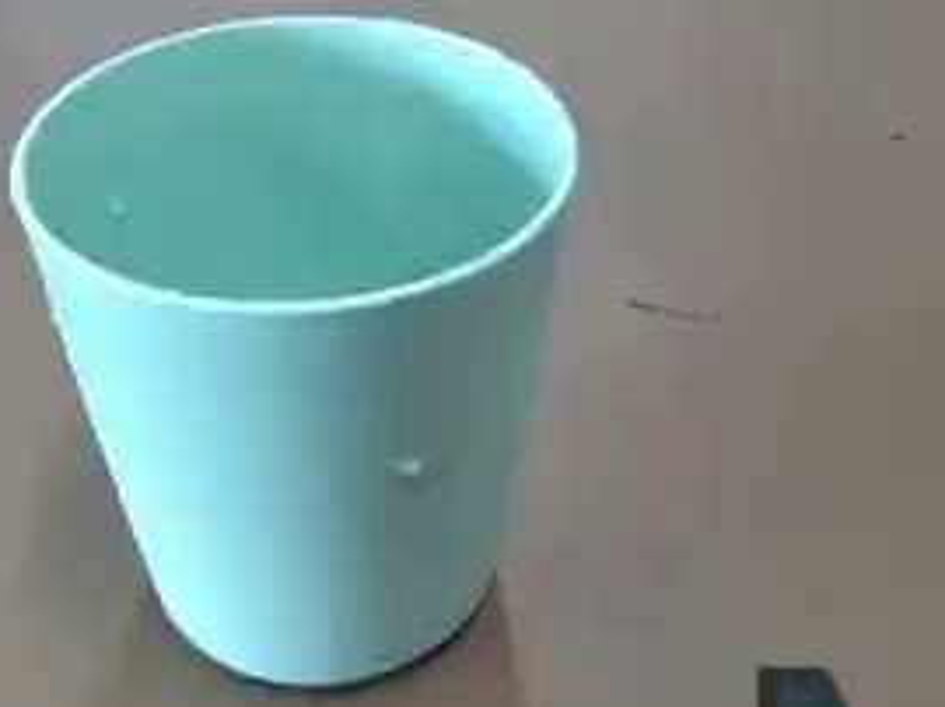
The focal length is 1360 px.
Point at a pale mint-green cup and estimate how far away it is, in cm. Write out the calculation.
Location: (288, 222)
Endpoints: (245, 23), (452, 632)
Size in the image = √((452 - 245)² + (632 - 23)²) = 643 px
True size ≈ 10.0 cm
Depth = focal length · true size / size in the image = 1360 · 10.0 / 643 = 21.2 cm
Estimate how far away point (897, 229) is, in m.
0.314
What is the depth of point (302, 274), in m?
0.234
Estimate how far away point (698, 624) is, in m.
0.219
